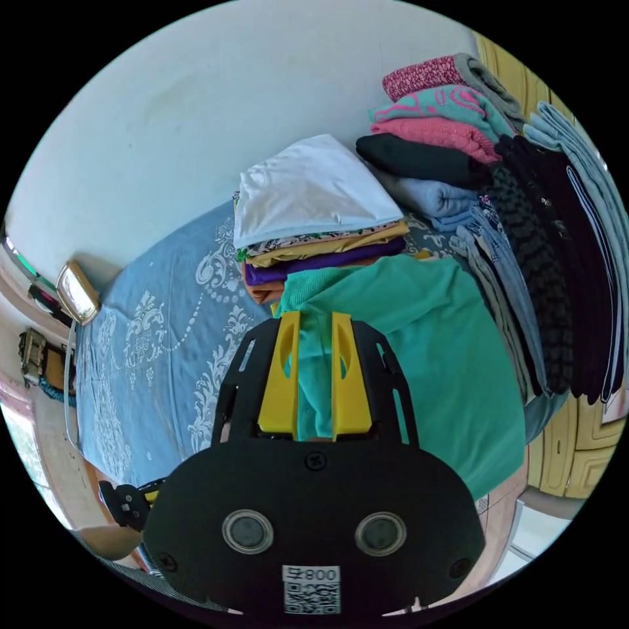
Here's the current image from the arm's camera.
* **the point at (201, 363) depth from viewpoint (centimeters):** 52.3
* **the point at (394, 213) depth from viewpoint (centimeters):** 41.4
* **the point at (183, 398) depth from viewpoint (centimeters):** 48.3
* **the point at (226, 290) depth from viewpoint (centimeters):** 61.4
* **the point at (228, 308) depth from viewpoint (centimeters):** 58.4
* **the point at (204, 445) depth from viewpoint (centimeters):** 41.4
